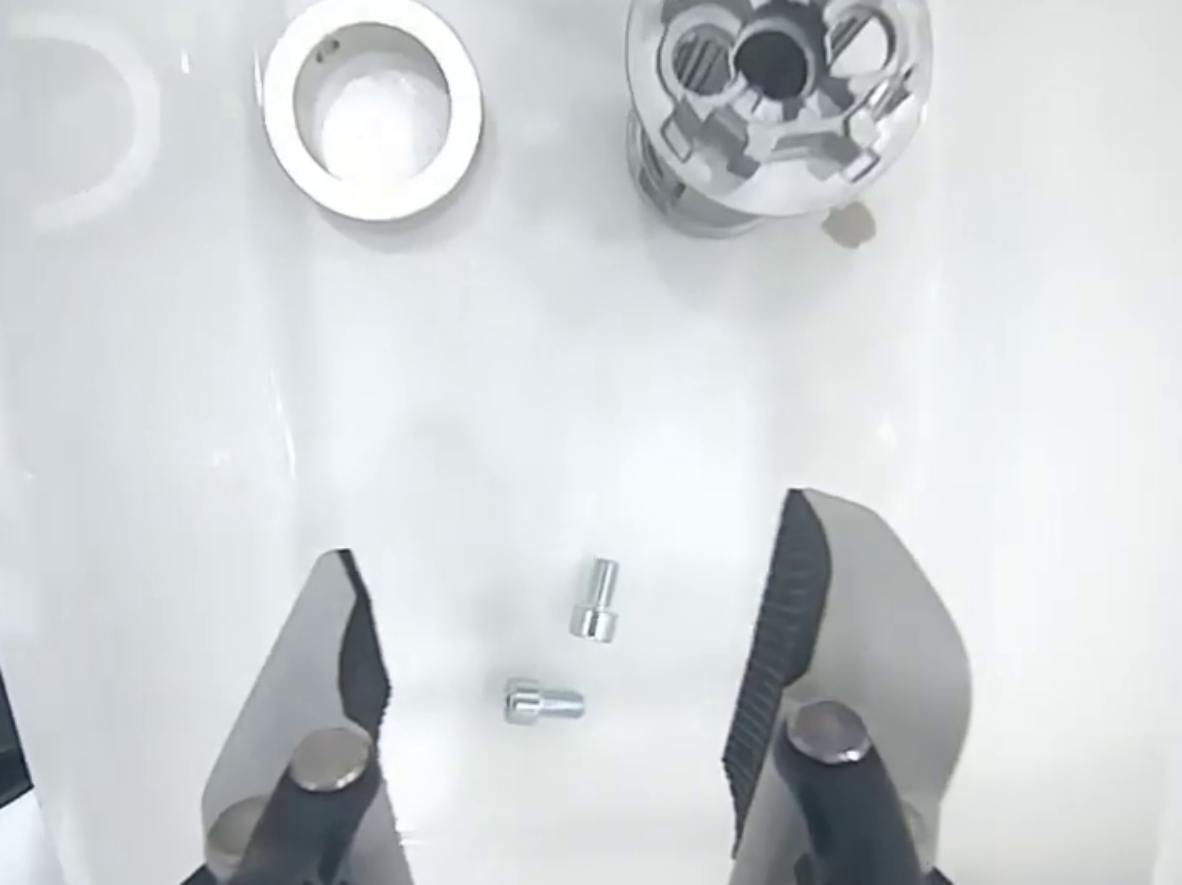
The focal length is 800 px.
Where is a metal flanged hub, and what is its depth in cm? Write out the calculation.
Pixel: (781, 32)
Endpoints: (628, 65), (931, 46)
Size in the image = √((931 - 628)² + (65 - 46)²) = 304 px
Actual size ≈ 5.7 cm
Distance = focal length · actual size / size in the image = 800 · 5.7 / 304 = 15.0 cm
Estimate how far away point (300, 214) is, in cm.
19.8
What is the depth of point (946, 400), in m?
0.220
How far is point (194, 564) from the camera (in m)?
0.213
